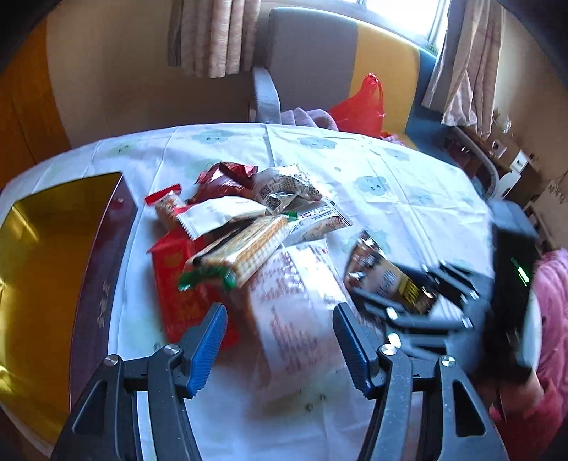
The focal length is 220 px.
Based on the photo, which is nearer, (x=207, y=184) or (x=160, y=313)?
(x=160, y=313)

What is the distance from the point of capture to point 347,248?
231 mm

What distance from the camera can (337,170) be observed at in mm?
308

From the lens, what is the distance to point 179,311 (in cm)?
15.6

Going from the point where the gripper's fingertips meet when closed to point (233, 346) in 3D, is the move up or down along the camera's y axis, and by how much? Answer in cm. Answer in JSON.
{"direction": "down", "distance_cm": 4.5}

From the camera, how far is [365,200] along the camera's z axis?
27.9 cm

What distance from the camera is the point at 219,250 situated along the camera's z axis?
0.15 m

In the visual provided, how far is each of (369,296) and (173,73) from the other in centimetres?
135.9

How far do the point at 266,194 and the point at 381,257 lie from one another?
0.13 meters

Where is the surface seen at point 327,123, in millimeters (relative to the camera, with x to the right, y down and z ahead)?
(137, -353, 542)

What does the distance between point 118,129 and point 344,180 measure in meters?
1.54

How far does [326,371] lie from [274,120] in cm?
55.1

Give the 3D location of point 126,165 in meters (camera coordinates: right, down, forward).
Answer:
(-0.240, -0.129, 0.263)

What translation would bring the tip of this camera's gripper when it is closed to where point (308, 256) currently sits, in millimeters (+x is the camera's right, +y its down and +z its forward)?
(22, -28, 29)

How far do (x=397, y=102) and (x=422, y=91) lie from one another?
0.19m

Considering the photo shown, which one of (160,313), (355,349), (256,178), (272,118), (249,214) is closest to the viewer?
(355,349)

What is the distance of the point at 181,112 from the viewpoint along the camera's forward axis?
102.9cm

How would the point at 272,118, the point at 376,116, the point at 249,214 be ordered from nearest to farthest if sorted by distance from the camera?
1. the point at 249,214
2. the point at 272,118
3. the point at 376,116

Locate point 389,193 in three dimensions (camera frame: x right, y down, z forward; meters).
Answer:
(0.170, -0.084, 0.298)

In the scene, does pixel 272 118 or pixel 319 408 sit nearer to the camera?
pixel 319 408

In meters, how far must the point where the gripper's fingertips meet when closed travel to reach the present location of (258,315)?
0.02

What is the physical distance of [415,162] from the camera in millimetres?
382

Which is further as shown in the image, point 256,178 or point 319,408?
point 256,178

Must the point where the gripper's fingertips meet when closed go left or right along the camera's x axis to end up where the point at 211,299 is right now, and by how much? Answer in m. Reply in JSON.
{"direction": "left", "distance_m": 0.053}

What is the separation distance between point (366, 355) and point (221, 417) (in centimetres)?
13.0

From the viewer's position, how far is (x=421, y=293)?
15.7cm

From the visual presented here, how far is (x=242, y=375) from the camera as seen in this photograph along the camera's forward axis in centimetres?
14.8
